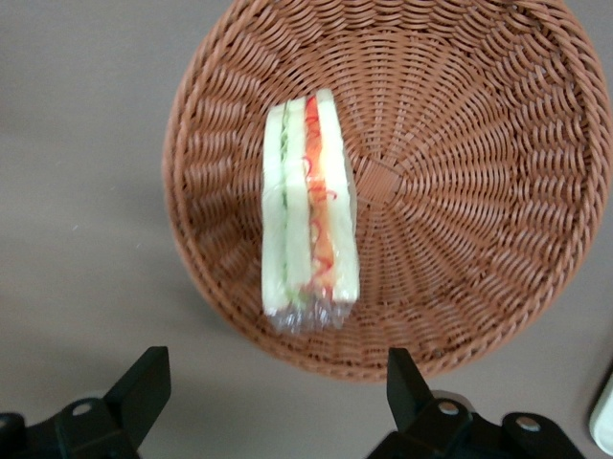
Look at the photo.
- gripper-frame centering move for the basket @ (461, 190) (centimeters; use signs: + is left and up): (-12.8, 6.5)
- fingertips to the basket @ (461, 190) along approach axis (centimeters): 13.0
